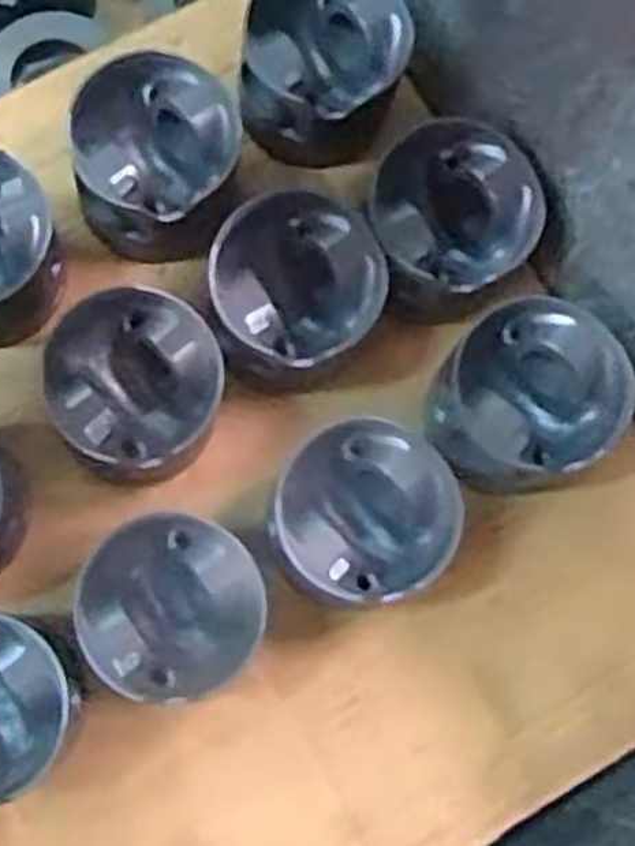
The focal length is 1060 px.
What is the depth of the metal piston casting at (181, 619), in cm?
52.6
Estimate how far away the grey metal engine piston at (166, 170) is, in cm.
57.8
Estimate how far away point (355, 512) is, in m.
0.504
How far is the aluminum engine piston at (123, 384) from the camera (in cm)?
55.1
